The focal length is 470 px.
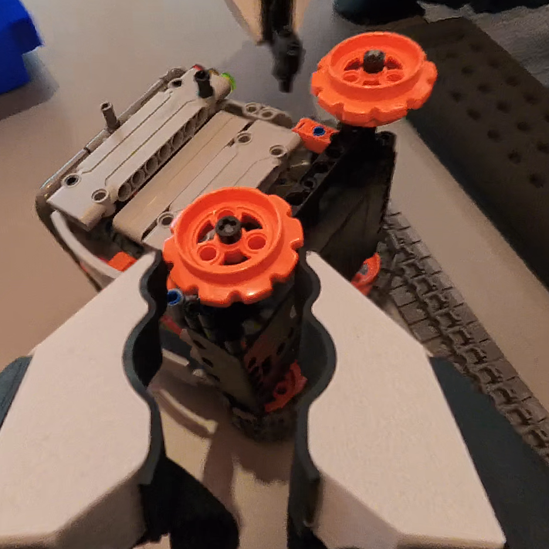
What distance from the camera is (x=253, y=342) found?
15.1cm

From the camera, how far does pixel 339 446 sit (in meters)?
0.07

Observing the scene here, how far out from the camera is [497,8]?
0.43 meters

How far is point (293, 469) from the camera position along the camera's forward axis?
7.9cm

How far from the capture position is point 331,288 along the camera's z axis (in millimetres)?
115

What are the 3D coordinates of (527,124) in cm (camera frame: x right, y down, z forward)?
(16.9, -9.9, 34.7)

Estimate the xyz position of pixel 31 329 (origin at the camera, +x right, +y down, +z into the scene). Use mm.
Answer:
(-142, 33, 260)

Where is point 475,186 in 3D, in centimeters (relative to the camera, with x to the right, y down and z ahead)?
(13.0, -5.5, 33.0)

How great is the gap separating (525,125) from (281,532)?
0.31 meters

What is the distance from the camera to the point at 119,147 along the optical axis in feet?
0.62

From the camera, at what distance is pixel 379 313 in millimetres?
107

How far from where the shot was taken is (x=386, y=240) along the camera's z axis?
0.30 meters

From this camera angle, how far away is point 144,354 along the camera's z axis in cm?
9.8
